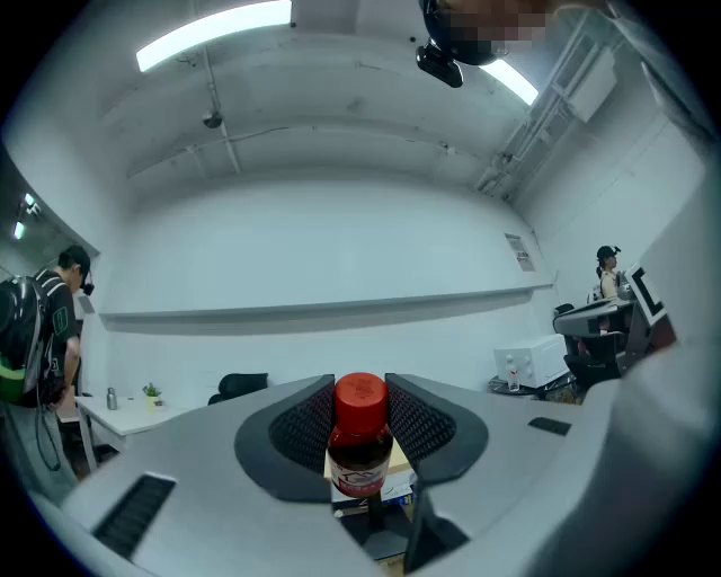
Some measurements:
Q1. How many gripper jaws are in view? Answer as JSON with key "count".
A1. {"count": 2}

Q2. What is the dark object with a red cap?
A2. a bottle

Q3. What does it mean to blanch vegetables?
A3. boil briefly, then cool in ice water

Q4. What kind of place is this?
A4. an indoor room with white walls

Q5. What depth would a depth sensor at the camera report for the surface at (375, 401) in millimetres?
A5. 91 mm

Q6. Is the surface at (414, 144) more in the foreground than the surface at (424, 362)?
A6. Nope

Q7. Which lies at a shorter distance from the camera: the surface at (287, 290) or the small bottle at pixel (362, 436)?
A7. The small bottle at pixel (362, 436)

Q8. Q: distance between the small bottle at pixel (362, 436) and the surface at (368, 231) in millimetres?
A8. 1428 mm

